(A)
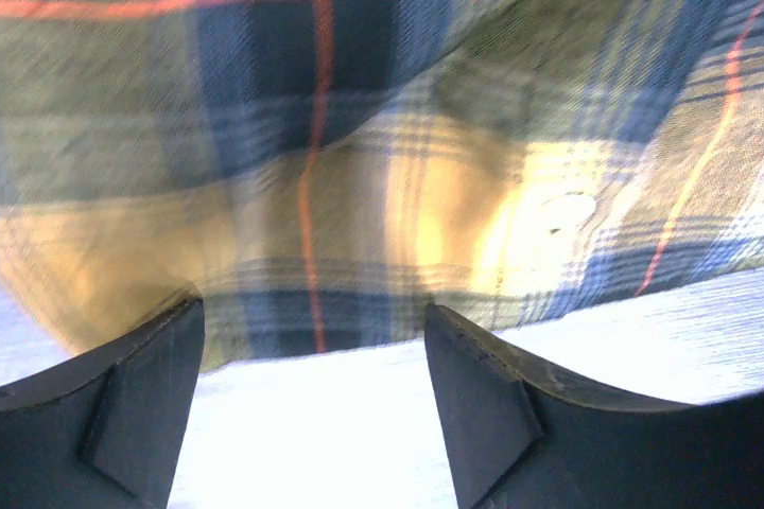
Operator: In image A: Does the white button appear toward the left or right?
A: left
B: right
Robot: B
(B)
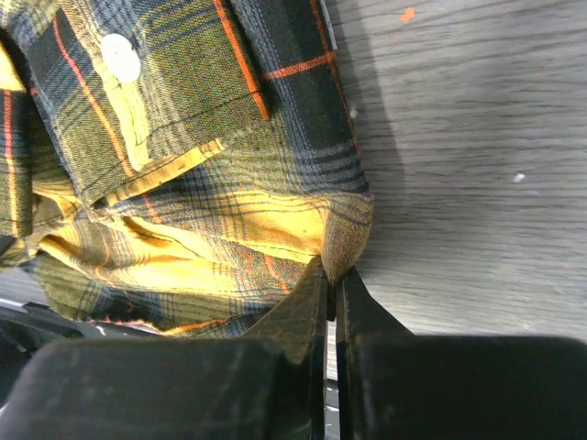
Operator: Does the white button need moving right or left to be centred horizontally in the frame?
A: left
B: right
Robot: B
